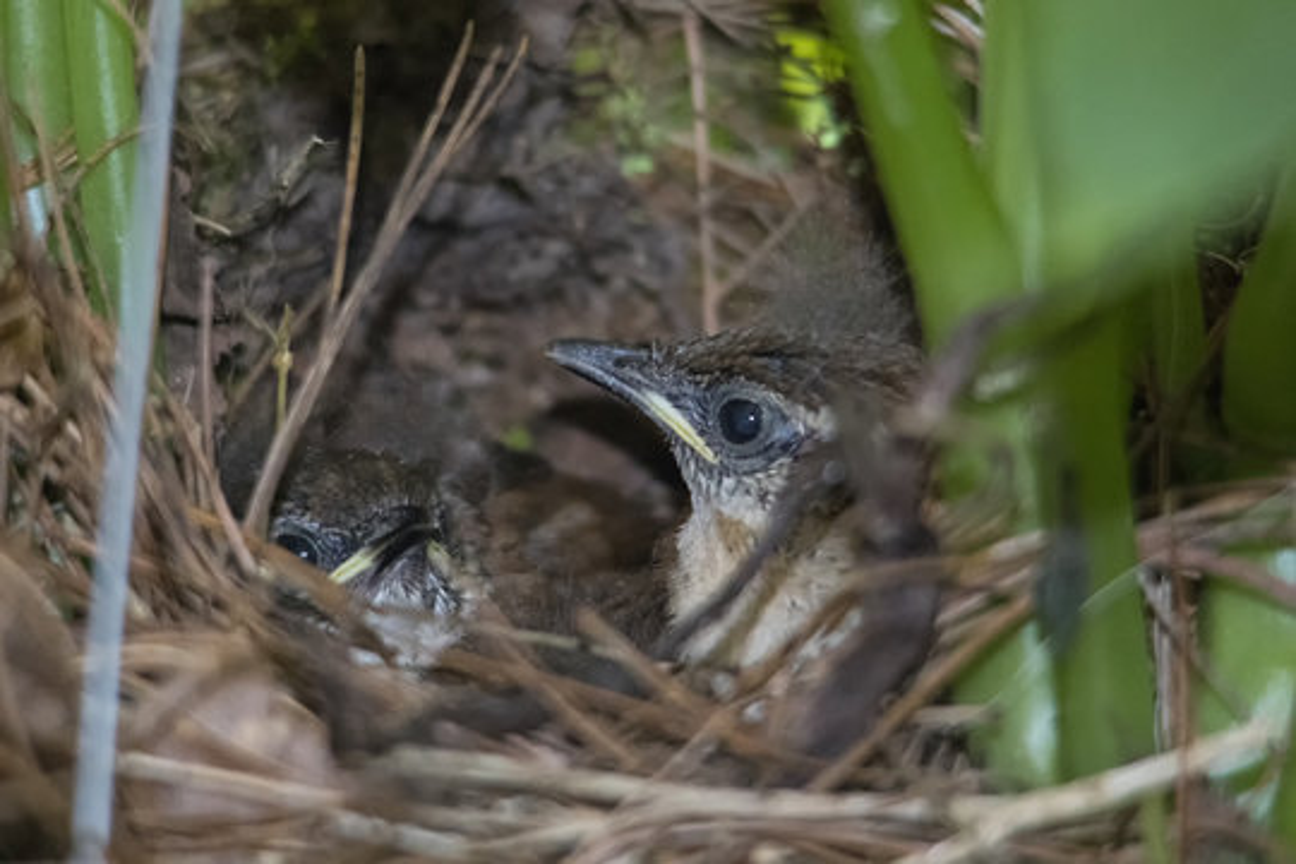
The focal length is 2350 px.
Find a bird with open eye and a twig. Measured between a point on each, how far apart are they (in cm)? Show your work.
Bird with open eye: at (781, 447), depth ≈ 20.8 cm
Twig: at (382, 258), depth ≈ 22.4 cm
Gap across the image ≈ 4.1 cm
Depth gap = 22.4 − 20.8 = 1.6 cm
Total distance = √(gap across the image² + depth gap²) = √(4.1² + 1.6²) = 4.4 cm
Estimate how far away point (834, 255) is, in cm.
23.3
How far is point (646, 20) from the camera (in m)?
0.254
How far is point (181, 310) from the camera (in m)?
0.215
